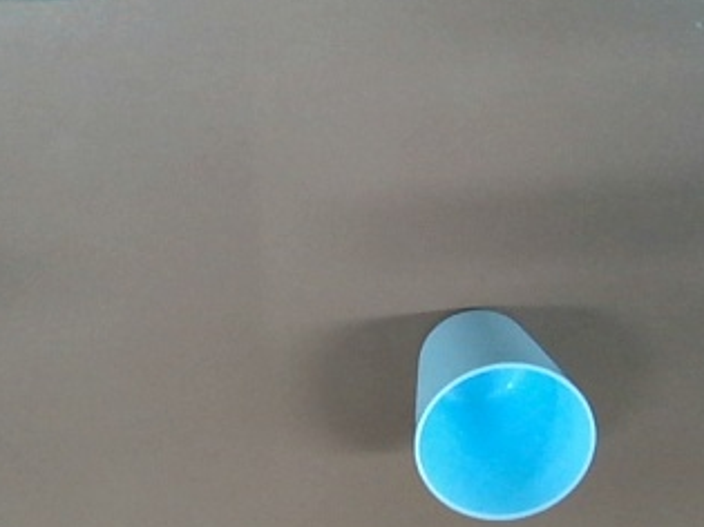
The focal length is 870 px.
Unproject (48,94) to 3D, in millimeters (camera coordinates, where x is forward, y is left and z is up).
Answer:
(398, 141, 78)

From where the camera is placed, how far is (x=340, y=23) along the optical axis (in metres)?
0.391

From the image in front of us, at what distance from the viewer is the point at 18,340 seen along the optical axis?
439 mm

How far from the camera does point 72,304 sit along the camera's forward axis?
0.433 m

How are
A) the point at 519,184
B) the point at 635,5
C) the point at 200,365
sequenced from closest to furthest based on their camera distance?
1. the point at 635,5
2. the point at 519,184
3. the point at 200,365

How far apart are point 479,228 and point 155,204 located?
158 mm

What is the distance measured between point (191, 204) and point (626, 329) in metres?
0.228

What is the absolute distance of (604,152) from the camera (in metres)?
0.413

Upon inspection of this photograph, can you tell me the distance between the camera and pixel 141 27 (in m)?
0.389

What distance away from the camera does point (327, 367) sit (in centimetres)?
44.9

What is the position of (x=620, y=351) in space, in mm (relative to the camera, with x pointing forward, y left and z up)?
(449, -137, -45)

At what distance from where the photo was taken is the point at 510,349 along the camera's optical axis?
1.238 ft

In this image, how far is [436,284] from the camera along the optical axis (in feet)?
1.425

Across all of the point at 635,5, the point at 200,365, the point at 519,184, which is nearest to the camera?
the point at 635,5

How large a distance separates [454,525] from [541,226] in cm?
17.8

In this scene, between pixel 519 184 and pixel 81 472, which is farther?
pixel 81 472

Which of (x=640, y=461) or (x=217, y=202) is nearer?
(x=217, y=202)

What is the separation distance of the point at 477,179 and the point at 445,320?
0.072 m

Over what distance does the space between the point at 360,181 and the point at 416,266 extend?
0.051 metres

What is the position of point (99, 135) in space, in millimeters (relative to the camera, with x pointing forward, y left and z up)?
(405, 119, 60)

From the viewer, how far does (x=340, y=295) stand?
436 mm

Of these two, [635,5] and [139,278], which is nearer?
[635,5]

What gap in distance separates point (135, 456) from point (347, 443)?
11.6cm
